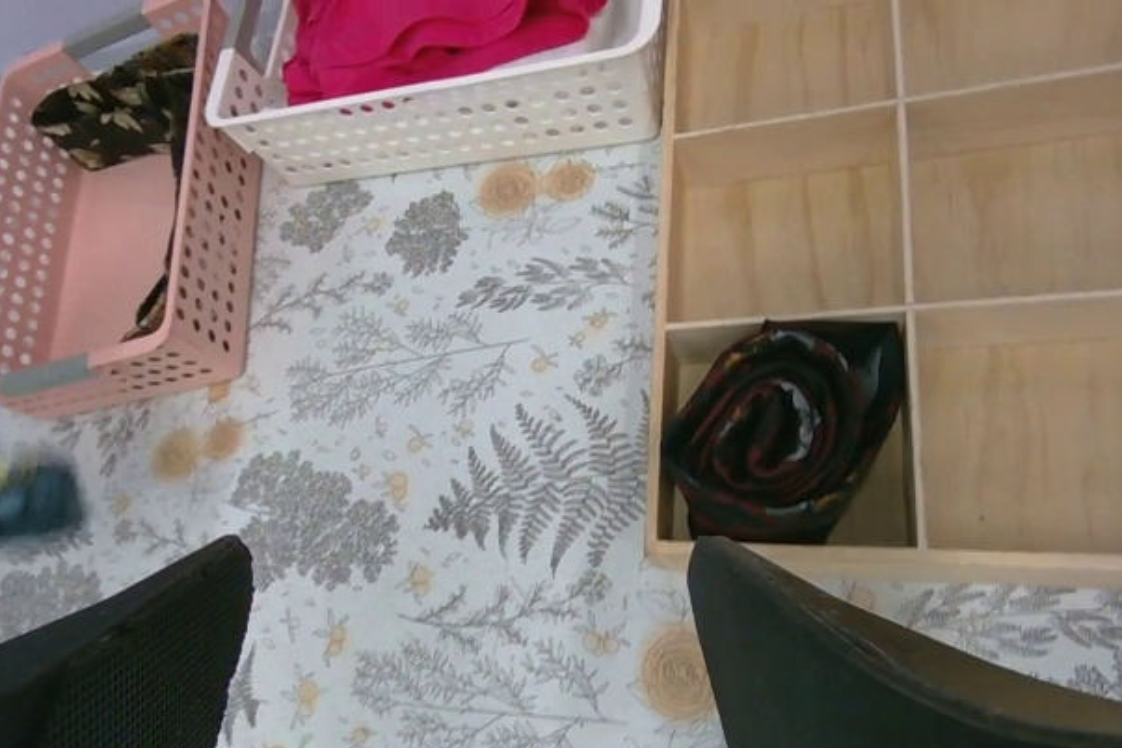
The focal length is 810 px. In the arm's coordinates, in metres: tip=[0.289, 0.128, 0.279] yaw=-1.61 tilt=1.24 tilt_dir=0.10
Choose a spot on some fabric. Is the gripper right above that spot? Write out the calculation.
Fabric: pixel (773, 438)
Going straight down, the gripper lands at: (695, 669)
Offset right in the image ≈ 0.051 m
Offset up in the image ≈ 0.086 m
Image right, in the arm's axes = (cos(yaw), sin(yaw)) = (cos(-1.61), sin(-1.61)) = (-0.039, -0.999)
Image up, in the arm's axes = (-sin(yaw), cos(yaw)) = (0.999, -0.039)
Move = offset right × image right + offset up × image up = 0.051 × (-0.039, -0.999) + 0.086 × (0.999, -0.039) = (0.084, -0.054) m
Target = tip + move = (0.289, 0.128) + (0.084, -0.054) = (0.373, 0.074) m
Length of the move = √(0.084² + (-0.054)²) = 0.100 m
Lined up (within 0.02 m)? 0.100 ≥ 0.02, so no
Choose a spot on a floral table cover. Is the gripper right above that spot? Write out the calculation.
Floral table cover: pixel (471, 745)
Going straight down, the gripper lands at: (695, 669)
Offset right in the image ≈ -0.118 m
Offset up in the image ≈ -0.035 m
Image right, in the arm's axes = (cos(yaw), sin(yaw)) = (cos(-1.61), sin(-1.61)) = (-0.039, -0.999)
Image up, in the arm's axes = (-sin(yaw), cos(yaw)) = (0.999, -0.039)
Move = offset right × image right + offset up × image up = -0.118 × (-0.039, -0.999) + (-0.035) × (0.999, -0.039) = (-0.030, 0.119) m
Target = tip + move = (0.289, 0.128) + (-0.030, 0.119) = (0.259, 0.247) m
Length of the move = √((-0.030)² + 0.119²) = 0.123 m
Lined up (within 0.02 m)? 0.123 ≥ 0.02, so no
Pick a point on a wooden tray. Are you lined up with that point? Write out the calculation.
Wooden tray: pixel (964, 166)
Going straight down, the gripper lands at: (695, 669)
Offset right in the image ≈ 0.159 m
Offset up in the image ≈ 0.241 m
Image right, in the arm's axes = (cos(yaw), sin(yaw)) = (cos(-1.61), sin(-1.61)) = (-0.039, -0.999)
Image up, in the arm's axes = (-sin(yaw), cos(yaw)) = (0.999, -0.039)
Move = offset right × image right + offset up × image up = 0.159 × (-0.039, -0.999) + 0.241 × (0.999, -0.039) = (0.235, -0.168) m
Target = tip + move = (0.289, 0.128) + (0.235, -0.168) = (0.524, -0.040) m
Length of the move = √(0.235² + (-0.168)²) = 0.289 m
Lined up (within 0.02 m)? 0.289 ≥ 0.02, so no
